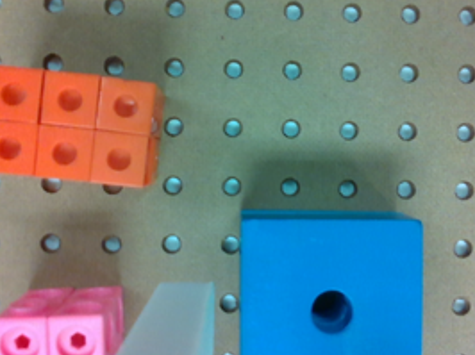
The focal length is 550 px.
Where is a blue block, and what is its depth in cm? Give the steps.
Pixel: (331, 289)
Endpoints: (241, 288), (422, 288)
Size in the image = 422 − 241 = 181 px
True size ≈ 6.9 cm
Depth = focal length × true size / size in the image = 550 × 6.9 / 181 = 21.0 cm
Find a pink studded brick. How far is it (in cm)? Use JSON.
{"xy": [56, 330], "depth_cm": 19.6}
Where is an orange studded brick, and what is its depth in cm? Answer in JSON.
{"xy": [68, 122], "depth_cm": 19.4}
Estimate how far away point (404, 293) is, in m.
0.209
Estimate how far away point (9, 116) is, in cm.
19.4
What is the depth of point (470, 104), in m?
0.240
